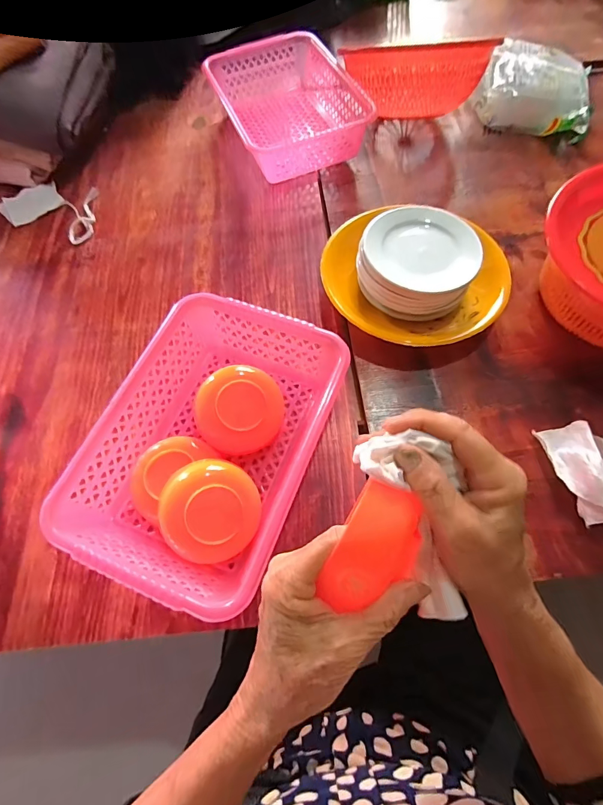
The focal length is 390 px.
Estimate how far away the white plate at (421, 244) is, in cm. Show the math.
Endpoints: (360, 249), (482, 249)
Real size ≈ 15.5 cm
Apparent size = 482 - 360 = 122 px
Distance from the camera = focal length * real size / apparent size = 390 * 15.5 / 122 = 49.5 cm
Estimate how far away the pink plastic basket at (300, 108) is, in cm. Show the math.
Endpoints: (261, 40), (332, 166)
Real size ≈ 25.3 cm
Apparent size = sqrt((332 - 261)^2 + (166 - 40)^2) = 145 px
Distance from the camera = focal length * real size / apparent size = 390 * 25.3 / 145 = 68.0 cm
